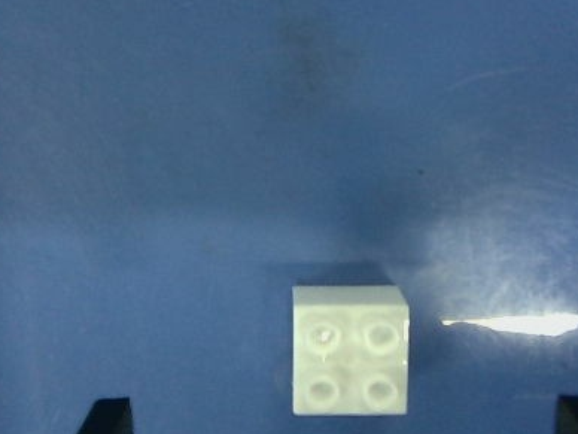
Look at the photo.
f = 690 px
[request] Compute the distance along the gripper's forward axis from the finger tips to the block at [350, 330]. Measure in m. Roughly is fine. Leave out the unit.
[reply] 0.04
